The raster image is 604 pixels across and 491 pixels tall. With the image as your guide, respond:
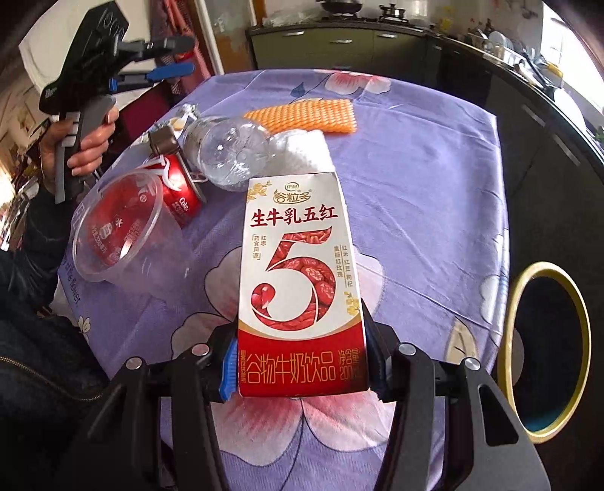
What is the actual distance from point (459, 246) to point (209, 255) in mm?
199

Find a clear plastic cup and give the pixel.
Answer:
(121,227)

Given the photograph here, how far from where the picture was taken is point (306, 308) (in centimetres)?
8.9

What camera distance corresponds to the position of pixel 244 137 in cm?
16.0

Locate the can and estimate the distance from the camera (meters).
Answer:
(181, 189), 0.168 meters

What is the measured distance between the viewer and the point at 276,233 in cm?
10.5

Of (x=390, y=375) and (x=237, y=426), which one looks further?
(x=237, y=426)

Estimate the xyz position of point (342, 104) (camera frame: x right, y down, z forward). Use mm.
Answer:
(52, -174, 238)

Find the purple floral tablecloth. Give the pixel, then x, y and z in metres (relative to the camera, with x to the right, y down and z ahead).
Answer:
(415,189), at (0.105, -0.054, 0.187)

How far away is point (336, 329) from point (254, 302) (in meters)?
0.034

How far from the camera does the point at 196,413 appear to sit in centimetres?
4.7

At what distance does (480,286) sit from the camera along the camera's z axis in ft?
0.418

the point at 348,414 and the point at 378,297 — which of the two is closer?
the point at 348,414

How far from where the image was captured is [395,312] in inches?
5.34

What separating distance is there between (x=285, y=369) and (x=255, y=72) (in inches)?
20.91

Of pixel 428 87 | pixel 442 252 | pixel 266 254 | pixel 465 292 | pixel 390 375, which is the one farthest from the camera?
pixel 428 87

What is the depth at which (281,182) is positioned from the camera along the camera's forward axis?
0.119 meters

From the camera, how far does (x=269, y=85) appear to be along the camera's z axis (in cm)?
36.4

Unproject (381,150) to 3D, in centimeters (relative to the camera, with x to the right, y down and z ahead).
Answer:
(8.8, -10.5, 22.1)

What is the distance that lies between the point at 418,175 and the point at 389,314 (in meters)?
0.141
